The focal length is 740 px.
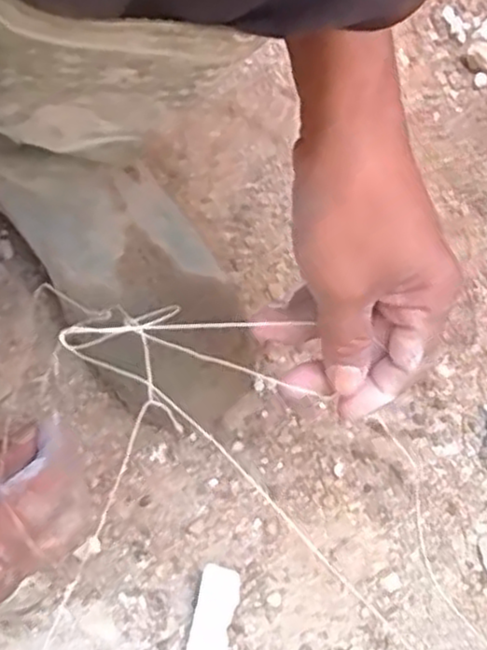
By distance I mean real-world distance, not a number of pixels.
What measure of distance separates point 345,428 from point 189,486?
0.355 ft

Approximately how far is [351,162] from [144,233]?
0.186 m

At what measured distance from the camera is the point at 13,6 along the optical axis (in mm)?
215

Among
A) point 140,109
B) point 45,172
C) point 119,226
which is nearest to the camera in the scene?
point 140,109

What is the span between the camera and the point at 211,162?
0.546 metres

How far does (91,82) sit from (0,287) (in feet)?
0.766

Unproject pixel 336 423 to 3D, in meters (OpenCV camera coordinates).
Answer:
(0.061, 0.065, 0.482)

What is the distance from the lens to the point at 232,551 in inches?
17.15

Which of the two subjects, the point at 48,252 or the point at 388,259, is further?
the point at 48,252

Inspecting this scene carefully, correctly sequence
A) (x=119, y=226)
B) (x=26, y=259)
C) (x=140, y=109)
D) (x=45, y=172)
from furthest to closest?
1. (x=26, y=259)
2. (x=119, y=226)
3. (x=45, y=172)
4. (x=140, y=109)

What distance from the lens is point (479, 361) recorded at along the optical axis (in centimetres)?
49.7

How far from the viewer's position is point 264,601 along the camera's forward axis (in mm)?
424

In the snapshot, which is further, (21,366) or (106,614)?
(21,366)

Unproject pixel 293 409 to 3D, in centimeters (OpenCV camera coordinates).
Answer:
(3.3, 5.5, 48.2)

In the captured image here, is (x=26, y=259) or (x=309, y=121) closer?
(x=309, y=121)

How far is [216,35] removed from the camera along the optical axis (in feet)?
0.771

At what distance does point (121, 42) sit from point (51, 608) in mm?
309

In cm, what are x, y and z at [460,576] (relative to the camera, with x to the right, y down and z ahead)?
(12.8, 14.9, 43.1)

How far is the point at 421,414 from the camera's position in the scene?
487mm

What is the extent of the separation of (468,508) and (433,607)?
63 mm

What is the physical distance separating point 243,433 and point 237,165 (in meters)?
0.203

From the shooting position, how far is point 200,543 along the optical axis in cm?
43.7

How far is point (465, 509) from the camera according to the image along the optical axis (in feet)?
1.462
